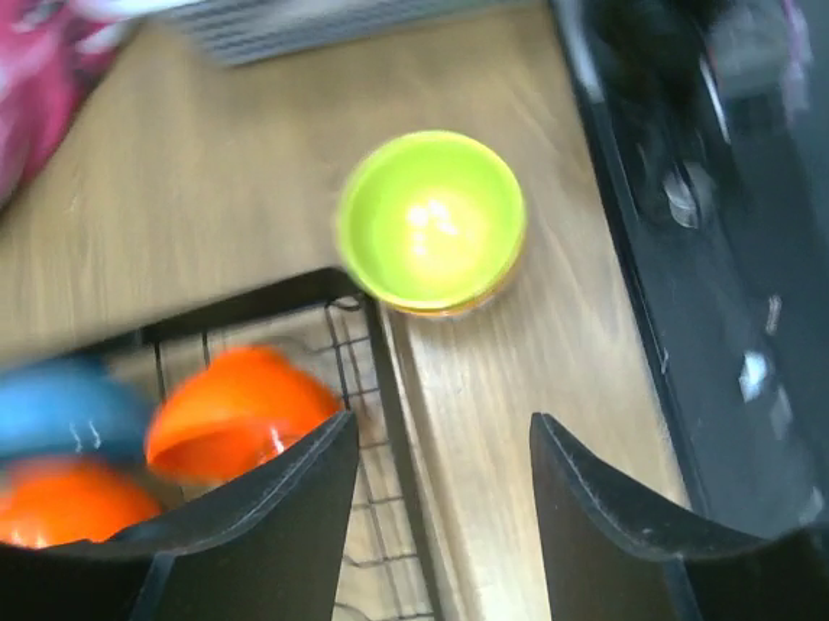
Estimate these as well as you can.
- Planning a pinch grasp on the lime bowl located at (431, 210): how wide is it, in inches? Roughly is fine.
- My estimate is 4in.
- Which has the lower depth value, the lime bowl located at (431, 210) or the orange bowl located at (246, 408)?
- The closer one is the orange bowl.
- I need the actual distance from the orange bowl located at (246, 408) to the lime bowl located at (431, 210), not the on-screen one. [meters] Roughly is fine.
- Straight line: 0.17m.
